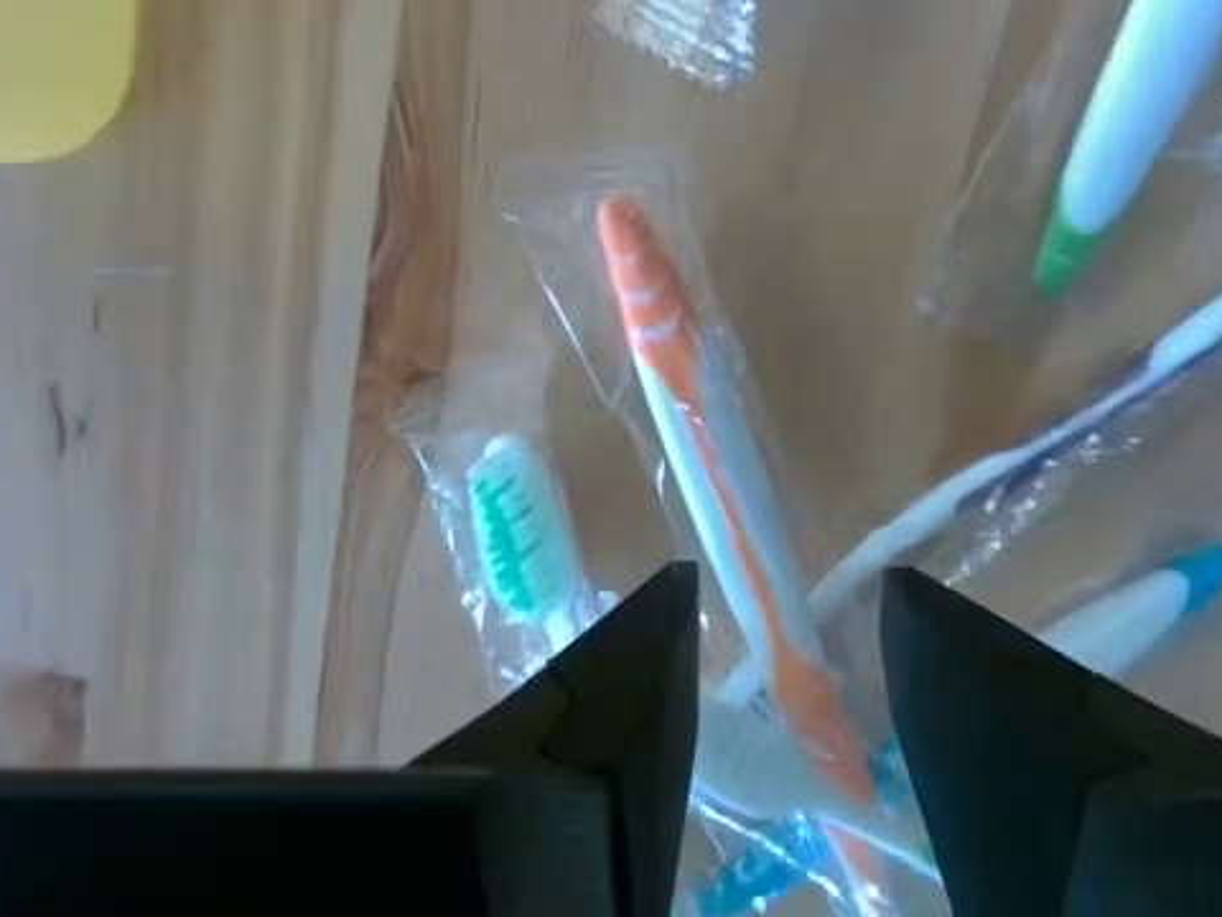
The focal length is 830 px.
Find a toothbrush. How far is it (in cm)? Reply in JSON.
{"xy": [1149, 85], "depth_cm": 13.0}
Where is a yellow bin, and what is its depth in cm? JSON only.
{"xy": [11, 67], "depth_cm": 12.9}
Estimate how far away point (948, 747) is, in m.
0.079
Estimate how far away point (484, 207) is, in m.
0.138
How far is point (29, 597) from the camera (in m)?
0.154
